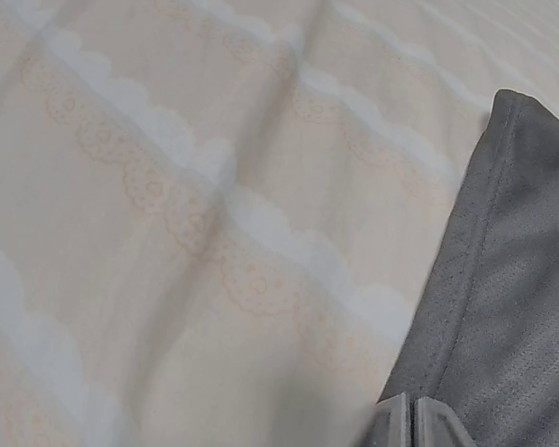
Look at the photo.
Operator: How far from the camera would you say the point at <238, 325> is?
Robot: 0.102 meters
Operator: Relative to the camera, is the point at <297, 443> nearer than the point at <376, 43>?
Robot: yes
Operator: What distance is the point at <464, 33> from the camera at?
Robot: 0.222 meters
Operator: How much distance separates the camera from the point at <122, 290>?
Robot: 0.103 meters
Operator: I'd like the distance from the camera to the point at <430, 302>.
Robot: 0.109 meters
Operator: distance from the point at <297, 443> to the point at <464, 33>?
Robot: 0.282 meters
